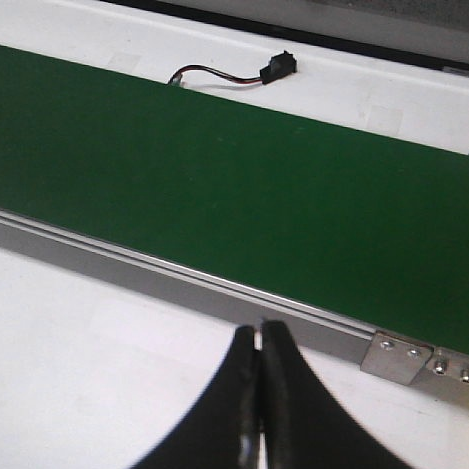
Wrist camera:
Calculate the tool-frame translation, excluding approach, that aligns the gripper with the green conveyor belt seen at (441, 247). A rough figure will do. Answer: To line the gripper up with the green conveyor belt seen at (441, 247) in its own frame, it should move 0.11 m to the right and 0.05 m down.
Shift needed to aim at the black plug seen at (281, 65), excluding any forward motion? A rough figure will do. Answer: Jog 0.02 m to the right and 0.05 m up.
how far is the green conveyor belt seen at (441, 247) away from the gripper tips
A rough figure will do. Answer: Roughly 0.23 m.
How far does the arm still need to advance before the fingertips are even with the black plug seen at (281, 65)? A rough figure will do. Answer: Approximately 0.43 m.
